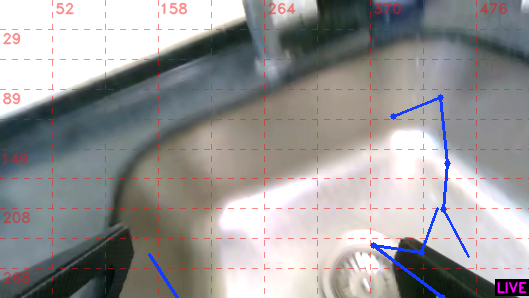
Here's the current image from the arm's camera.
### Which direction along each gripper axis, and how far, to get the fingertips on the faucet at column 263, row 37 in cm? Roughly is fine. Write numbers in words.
Left: one centimetre, up: four centimetres, forward: twenty-nine centimetres

